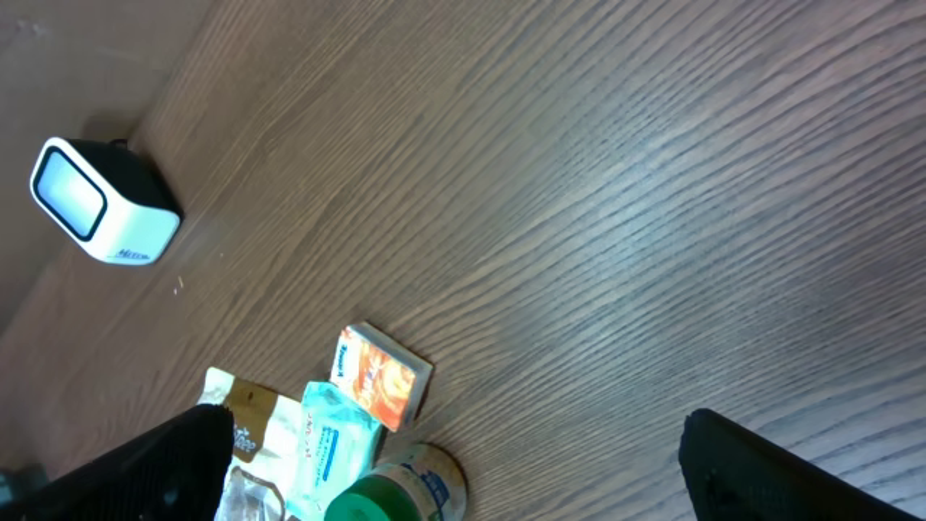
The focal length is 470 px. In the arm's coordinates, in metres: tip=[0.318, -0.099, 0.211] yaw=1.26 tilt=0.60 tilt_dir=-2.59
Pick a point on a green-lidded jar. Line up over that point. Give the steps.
Green-lidded jar: at (413, 489)
Spot straight below the gripper: (626, 298)
Offset right in the picture ≈ -0.124 m
Offset up in the picture ≈ -0.130 m
Picture right, in the arm's axes = (cos(yaw), sin(yaw)) = (cos(1.26), sin(1.26)) = (0.306, 0.952)
Picture up, in the arm's axes = (-sin(yaw), cos(yaw)) = (-0.952, 0.306)
Move = offset right * picture right + offset up * picture up = -0.124 * (0.306, 0.952) + (-0.130) * (-0.952, 0.306) = (0.086, -0.158) m
Goal = tip + move = (0.318, -0.099) + (0.086, -0.158) = (0.404, -0.257) m
Distance to move = sqrt(0.086^2 + (-0.158)^2) = 0.180 m
Lined up to begin with (within 0.02 m)? 0.180 >= 0.02, so no
